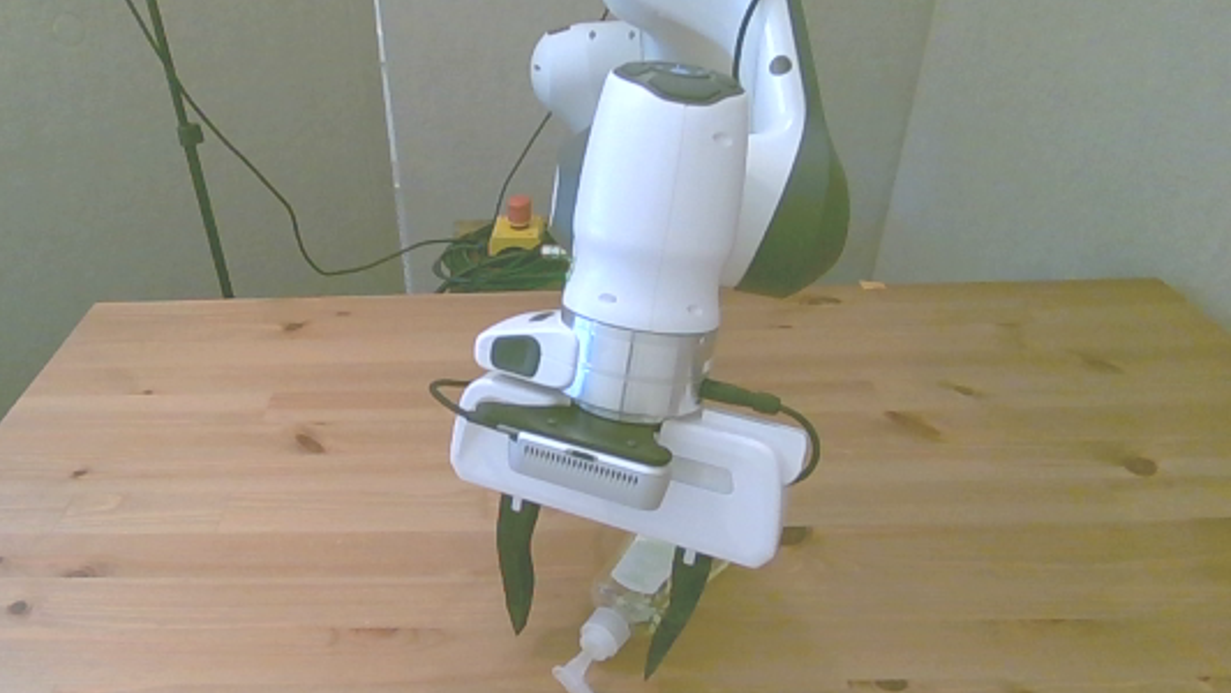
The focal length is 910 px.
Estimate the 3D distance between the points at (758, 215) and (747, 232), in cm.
1.1
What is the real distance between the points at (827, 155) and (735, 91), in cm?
11.7
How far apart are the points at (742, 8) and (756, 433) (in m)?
0.299
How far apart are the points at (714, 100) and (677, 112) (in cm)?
2.0
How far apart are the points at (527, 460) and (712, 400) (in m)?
0.115
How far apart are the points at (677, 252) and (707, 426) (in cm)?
9.9
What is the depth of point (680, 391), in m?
0.482
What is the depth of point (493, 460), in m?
0.550
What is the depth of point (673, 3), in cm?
63.6
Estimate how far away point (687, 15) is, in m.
0.639
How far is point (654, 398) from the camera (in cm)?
47.8
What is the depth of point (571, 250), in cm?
52.9
